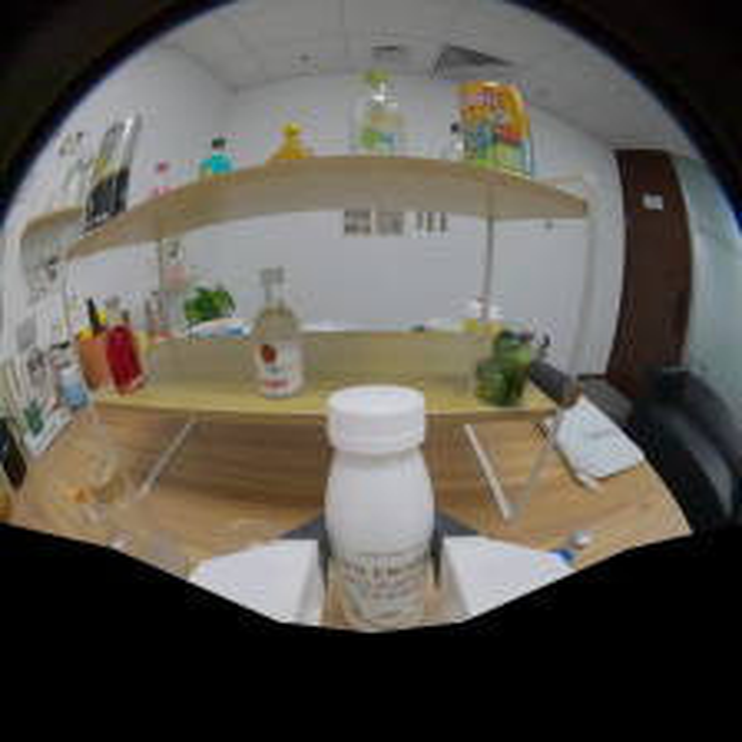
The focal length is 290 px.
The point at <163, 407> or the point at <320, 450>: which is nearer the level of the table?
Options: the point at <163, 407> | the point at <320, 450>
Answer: the point at <320, 450>
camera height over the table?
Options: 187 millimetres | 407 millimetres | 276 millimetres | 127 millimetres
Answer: 276 millimetres
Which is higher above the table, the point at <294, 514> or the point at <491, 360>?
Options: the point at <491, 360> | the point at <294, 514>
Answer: the point at <491, 360>
